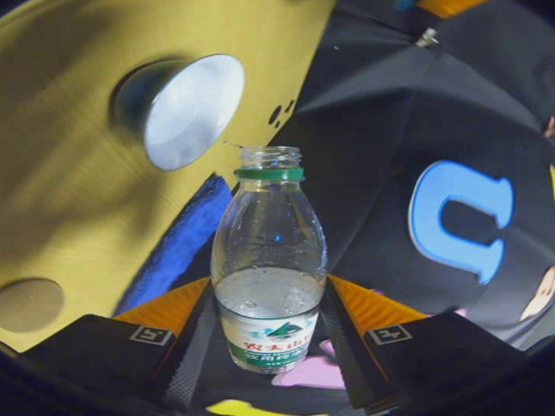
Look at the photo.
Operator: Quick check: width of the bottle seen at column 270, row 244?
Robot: 5.8 cm
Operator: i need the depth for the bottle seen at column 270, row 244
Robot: The depth is 11.5 cm.
